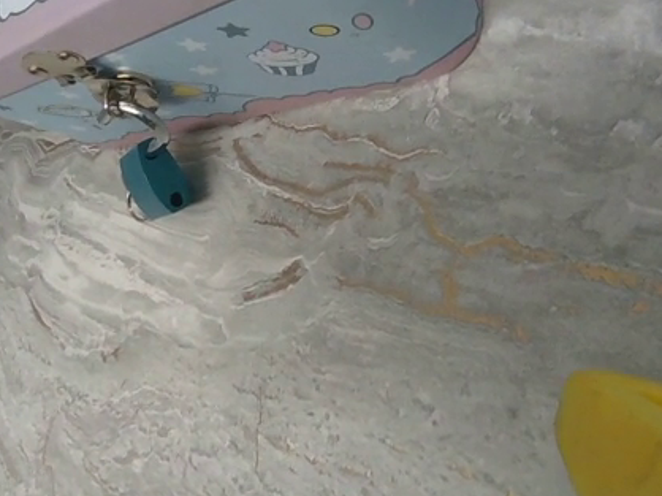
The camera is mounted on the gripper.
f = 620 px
Operator: After a quarter turn clockwise of the image, which of the hasp located at (105, 86) or the padlock located at (160, 183) lies closer to the right edge?
Robot: the hasp
Operator: Which side of the photo, bottom or top, should a crop start from so that the hasp located at (105, 86) disappears before the padlock located at (160, 183)?
Robot: top
Operator: To slide the padlock located at (160, 183) away from the centre of the photo, which side of it should I push, left or right?
Robot: right
Operator: Moving the padlock located at (160, 183) away from the photo's centre by pushing: which side is the pusher on, right or left?
Robot: right
